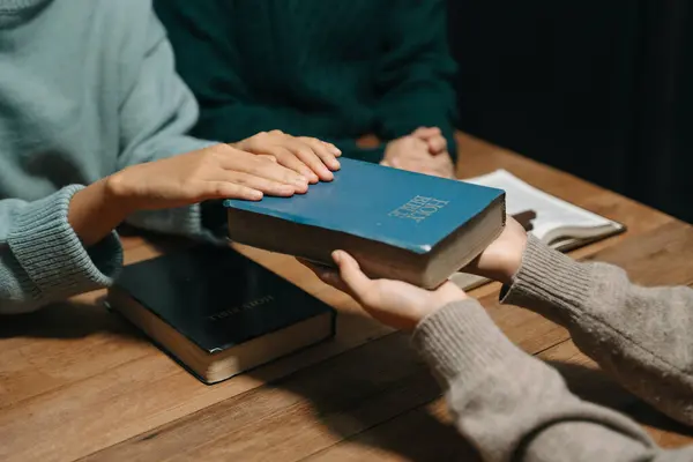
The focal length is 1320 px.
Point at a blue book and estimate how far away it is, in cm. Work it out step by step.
Position in the image: (377, 221)
Edges: (229, 218), (504, 223)
Apparent size = √((504 - 229)² + (223 - 218)²) = 275 px
Physical size ≈ 22.8 cm
Depth = focal length × physical size / apparent size = 1320 × 22.8 / 275 = 109.4 cm
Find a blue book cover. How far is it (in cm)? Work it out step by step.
Position in the image: (381, 205)
Edges: (224, 202), (501, 195)
Apparent size = √((501 - 224)² + (202 - 195)²) = 277 px
Physical size ≈ 23.1 cm
Depth = focal length × physical size / apparent size = 1320 × 23.1 / 277 = 110.1 cm
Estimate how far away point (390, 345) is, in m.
1.223
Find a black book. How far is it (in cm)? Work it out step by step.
Position in the image: (220, 310)
Edges: (109, 291), (333, 333)
Apparent size = √((333 - 109)² + (333 - 291)²) = 228 px
Physical size ≈ 21.0 cm
Depth = focal length × physical size / apparent size = 1320 × 21.0 / 228 = 121.6 cm
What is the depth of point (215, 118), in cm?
152.3
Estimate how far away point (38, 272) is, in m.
1.211
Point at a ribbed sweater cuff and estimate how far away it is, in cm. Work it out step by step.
Position in the image: (60, 250)
Edges: (16, 215), (105, 285)
Apparent size = √((105 - 16)² + (285 - 215)²) = 113 px
Physical size ≈ 10.4 cm
Depth = focal length × physical size / apparent size = 1320 × 10.4 / 113 = 121.5 cm
